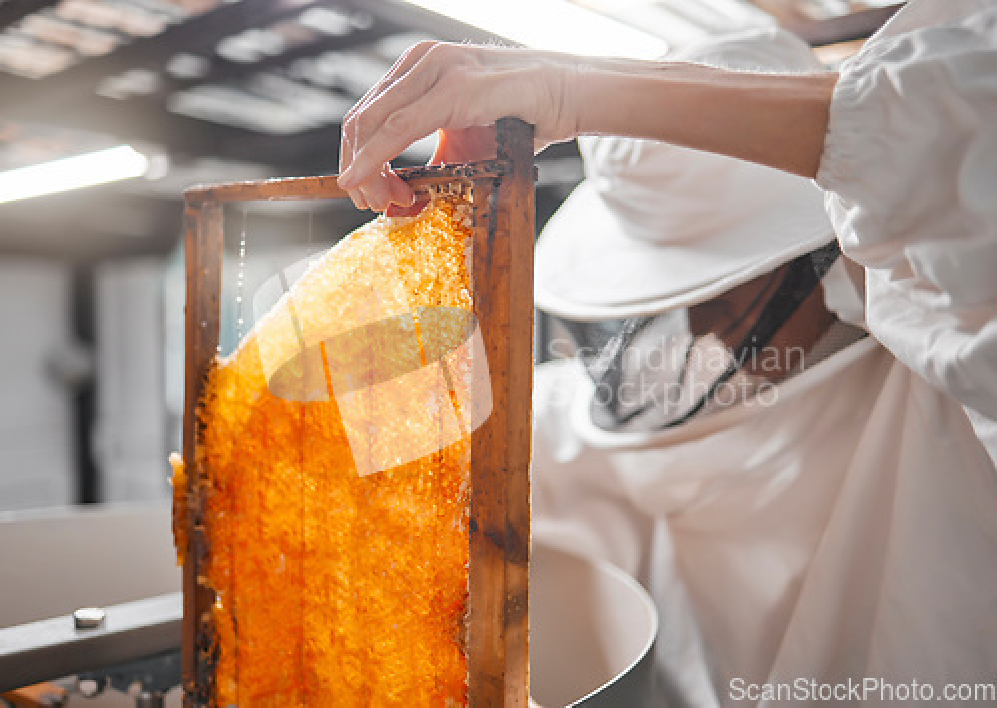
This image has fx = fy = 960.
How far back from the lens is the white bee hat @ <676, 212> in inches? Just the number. 34.8
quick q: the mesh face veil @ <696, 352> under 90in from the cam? Yes.
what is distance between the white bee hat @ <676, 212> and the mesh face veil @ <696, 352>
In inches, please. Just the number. 5.3
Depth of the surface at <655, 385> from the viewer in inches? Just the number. 38.1
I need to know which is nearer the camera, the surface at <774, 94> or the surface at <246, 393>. surface at <774, 94>
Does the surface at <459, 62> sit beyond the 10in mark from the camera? Yes.
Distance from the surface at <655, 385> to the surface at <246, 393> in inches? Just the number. 17.0
